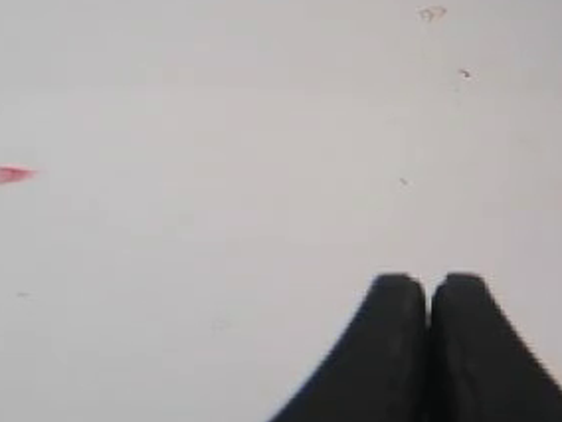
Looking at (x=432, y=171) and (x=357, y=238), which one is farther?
(x=432, y=171)

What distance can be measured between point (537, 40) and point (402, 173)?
150 millimetres

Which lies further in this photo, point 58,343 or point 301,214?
point 301,214

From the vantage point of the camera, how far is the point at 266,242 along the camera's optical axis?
1.321 feet

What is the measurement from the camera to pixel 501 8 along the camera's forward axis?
1.837 ft

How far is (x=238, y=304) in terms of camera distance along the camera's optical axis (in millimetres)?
376

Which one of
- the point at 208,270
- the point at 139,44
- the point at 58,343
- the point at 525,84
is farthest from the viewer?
the point at 139,44

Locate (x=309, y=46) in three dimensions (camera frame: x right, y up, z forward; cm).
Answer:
(1.5, 9.0, 53.0)

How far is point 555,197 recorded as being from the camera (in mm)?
418

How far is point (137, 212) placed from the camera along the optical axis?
1.385 feet

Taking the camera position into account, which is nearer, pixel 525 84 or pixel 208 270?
pixel 208 270

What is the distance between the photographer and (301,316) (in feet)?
1.213

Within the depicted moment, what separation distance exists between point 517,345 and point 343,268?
293 millimetres

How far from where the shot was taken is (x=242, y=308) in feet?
1.227

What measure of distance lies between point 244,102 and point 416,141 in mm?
90

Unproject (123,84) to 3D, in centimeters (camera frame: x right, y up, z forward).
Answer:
(-7.9, 6.4, 50.4)

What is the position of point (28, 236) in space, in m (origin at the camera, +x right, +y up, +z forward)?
(-0.100, -0.009, 0.412)

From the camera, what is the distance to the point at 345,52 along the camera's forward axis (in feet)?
1.717

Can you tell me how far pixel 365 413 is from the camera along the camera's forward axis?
0.084 meters

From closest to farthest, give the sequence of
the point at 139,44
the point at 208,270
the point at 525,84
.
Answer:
the point at 208,270, the point at 525,84, the point at 139,44

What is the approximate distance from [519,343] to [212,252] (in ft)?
1.006

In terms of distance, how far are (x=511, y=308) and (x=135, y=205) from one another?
0.164 metres

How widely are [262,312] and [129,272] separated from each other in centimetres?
5.6
